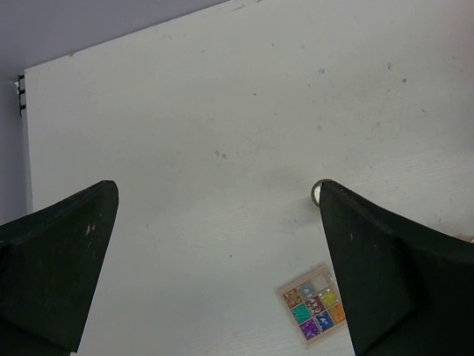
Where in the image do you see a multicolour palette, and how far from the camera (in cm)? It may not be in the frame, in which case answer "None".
column 315, row 314, 40.6 cm
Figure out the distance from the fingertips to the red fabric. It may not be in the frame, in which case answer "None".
None
